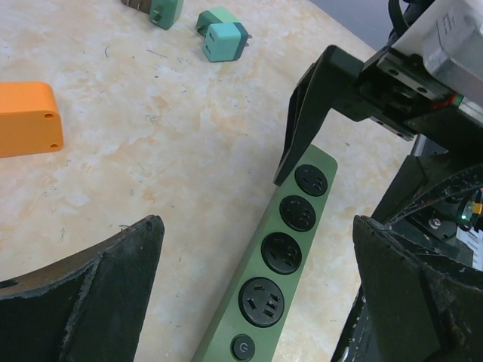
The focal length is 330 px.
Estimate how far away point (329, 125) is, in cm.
43.5
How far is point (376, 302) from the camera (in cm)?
12.0
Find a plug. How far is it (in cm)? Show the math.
Pixel: (228, 35)
Opposite edges: (204, 42), (246, 42)
Apparent size = 246 − 204 = 42 px
Real size ≈ 5.2 cm
Depth = focal length × real size ÷ apparent size = 330 × 5.2 ÷ 42 = 40.9 cm
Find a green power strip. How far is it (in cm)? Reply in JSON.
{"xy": [241, 337], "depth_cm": 22.3}
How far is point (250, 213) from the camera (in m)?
0.315
